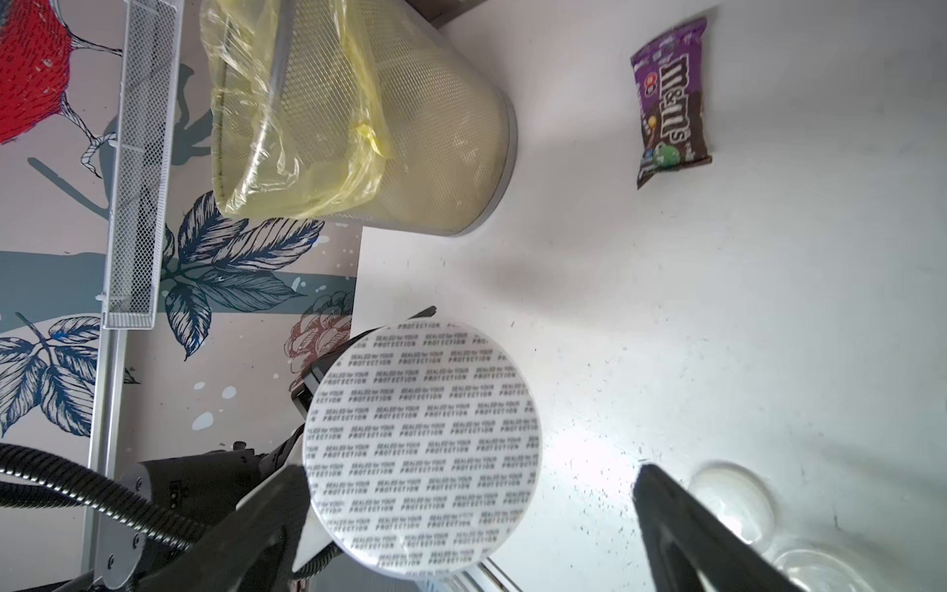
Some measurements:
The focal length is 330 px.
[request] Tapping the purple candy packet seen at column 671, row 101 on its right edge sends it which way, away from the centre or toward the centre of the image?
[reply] toward the centre
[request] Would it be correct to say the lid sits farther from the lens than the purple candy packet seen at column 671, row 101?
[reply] no
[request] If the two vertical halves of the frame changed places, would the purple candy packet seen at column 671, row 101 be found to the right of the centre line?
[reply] no
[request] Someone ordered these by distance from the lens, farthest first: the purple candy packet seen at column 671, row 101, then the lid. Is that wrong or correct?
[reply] correct
